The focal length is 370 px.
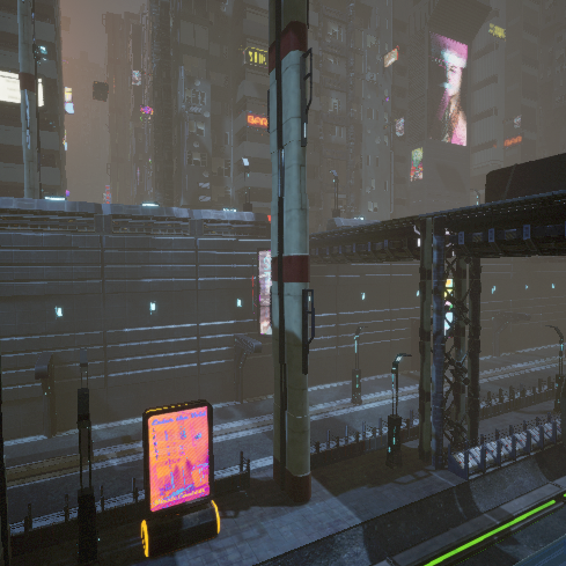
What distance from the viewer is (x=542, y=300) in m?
46.0

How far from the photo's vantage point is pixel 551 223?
1409 centimetres

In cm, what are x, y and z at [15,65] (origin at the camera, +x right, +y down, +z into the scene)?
(-2200, -1784, 2957)

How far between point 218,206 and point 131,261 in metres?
17.0

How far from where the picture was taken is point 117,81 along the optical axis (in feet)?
223

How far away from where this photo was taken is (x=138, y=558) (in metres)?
12.1

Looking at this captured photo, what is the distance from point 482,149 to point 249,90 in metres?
56.7

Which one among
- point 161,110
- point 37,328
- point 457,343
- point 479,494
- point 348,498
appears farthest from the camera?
point 161,110

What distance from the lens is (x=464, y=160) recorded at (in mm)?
55634

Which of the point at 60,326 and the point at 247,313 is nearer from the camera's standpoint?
the point at 60,326

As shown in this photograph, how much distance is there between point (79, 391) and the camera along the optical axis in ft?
39.4

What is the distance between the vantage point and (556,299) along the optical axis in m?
47.5

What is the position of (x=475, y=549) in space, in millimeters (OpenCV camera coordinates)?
(7148, 9975, 14115)

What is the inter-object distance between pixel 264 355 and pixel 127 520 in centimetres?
1556

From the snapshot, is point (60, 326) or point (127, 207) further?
point (127, 207)

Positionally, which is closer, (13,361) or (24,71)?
(13,361)

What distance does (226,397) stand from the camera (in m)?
27.0

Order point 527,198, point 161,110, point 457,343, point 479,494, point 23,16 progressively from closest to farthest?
point 527,198
point 479,494
point 457,343
point 23,16
point 161,110

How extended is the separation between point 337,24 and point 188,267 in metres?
39.3

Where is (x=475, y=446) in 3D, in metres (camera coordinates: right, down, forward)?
(9.66, 8.27, 19.14)

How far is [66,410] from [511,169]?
28.9 m

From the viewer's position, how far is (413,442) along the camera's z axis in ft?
68.1

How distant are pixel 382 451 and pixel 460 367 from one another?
5.99m
